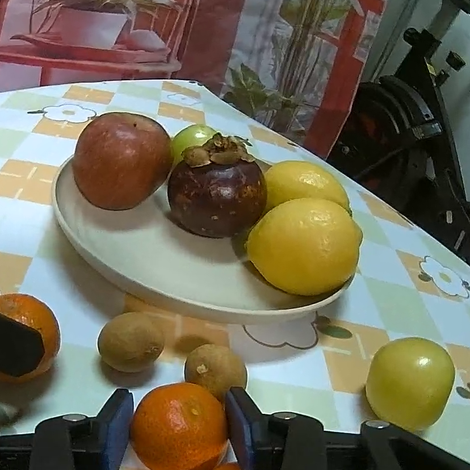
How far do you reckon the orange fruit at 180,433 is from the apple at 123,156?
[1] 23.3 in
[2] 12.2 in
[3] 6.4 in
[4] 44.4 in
[3] 6.4 in
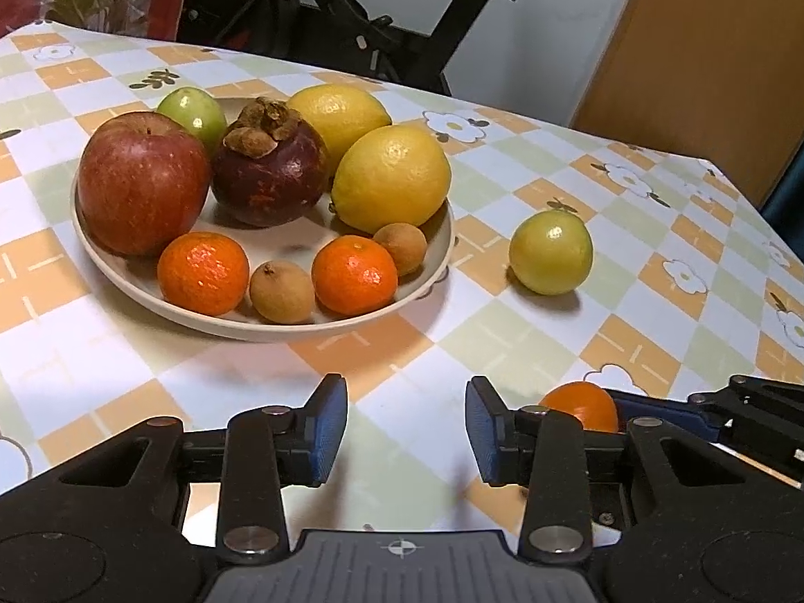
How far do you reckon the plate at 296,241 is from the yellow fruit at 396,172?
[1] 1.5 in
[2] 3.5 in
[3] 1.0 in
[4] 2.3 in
[4] 2.3 in
